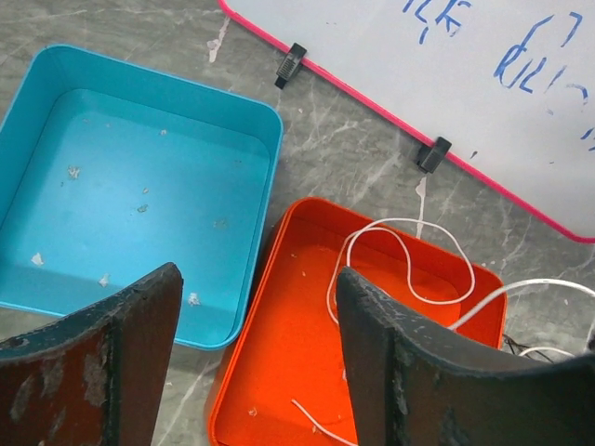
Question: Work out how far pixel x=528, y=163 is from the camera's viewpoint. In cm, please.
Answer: 36 cm

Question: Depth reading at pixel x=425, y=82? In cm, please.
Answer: 35 cm

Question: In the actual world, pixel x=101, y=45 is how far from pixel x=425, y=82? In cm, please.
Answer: 28 cm

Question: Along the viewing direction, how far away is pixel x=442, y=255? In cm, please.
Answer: 31 cm

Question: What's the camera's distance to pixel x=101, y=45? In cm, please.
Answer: 34 cm

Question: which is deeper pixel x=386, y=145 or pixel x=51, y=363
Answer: pixel x=386, y=145

